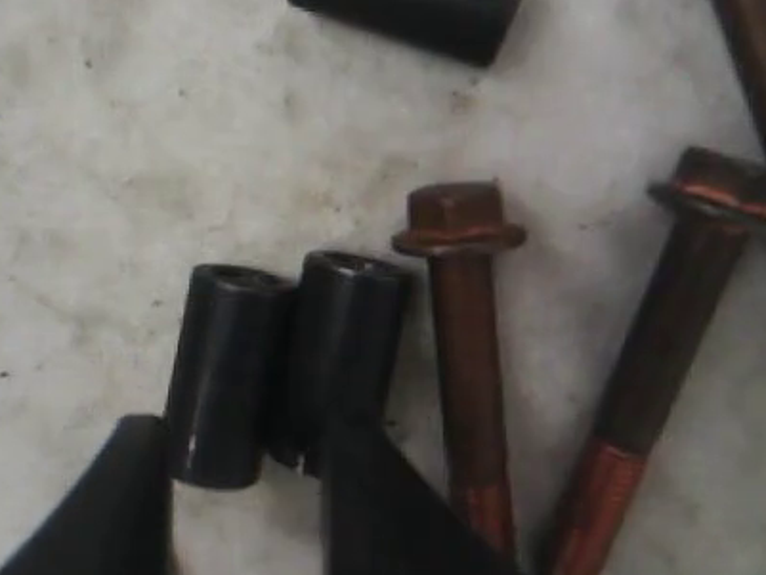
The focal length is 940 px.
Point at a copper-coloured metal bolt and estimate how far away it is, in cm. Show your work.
Location: (724, 197)
Opposite edges: (562, 501), (743, 160)
Apparent size = √((743 − 562)² + (501 − 160)²) = 386 px
Real size ≈ 5.9 cm
Distance from the camera = focal length × real size / apparent size = 940 × 5.9 / 386 = 14.4 cm
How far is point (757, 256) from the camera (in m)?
0.15
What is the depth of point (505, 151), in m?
0.15
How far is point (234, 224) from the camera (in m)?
0.16
